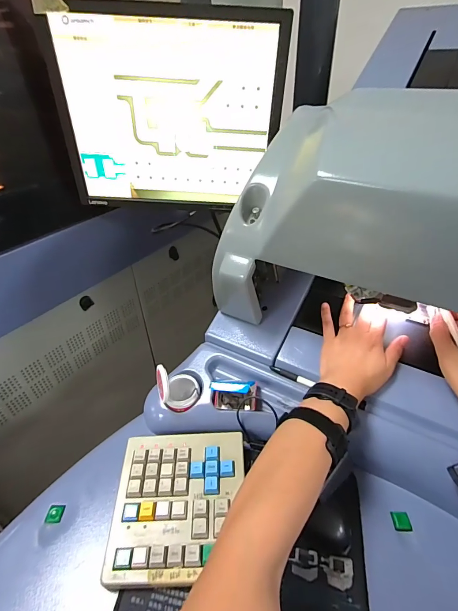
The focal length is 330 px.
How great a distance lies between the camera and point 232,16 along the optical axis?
47.5 centimetres

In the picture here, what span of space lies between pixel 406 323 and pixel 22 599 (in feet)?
1.950

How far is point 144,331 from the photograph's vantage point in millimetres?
1085

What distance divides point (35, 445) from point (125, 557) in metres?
0.641

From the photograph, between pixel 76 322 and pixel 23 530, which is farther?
pixel 76 322

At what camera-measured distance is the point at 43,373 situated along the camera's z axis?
0.836 m

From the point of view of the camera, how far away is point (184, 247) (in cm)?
110.1

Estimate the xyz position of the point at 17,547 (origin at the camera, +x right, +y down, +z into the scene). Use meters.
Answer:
(-0.253, 0.289, 0.394)

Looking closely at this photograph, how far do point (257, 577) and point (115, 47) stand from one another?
26.60 inches

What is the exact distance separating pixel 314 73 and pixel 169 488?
1.150 m

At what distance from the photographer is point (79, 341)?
889 millimetres

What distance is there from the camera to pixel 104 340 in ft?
3.160

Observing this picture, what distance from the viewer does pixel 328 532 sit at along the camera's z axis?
376mm

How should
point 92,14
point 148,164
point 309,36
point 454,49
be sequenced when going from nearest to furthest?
1. point 92,14
2. point 148,164
3. point 454,49
4. point 309,36

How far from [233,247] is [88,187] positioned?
0.369 metres

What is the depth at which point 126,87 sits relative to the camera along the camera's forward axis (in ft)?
1.757

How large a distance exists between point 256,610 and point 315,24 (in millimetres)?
1248

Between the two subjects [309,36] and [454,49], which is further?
[309,36]

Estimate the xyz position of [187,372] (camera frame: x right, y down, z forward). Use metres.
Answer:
(-0.065, 0.105, 0.517)

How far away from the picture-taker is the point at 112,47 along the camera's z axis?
0.503 metres

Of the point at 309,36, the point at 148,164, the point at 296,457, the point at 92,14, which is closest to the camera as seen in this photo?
the point at 296,457

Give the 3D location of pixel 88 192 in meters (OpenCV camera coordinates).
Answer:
(-0.275, -0.220, 0.644)

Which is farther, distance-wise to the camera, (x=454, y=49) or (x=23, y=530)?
(x=454, y=49)
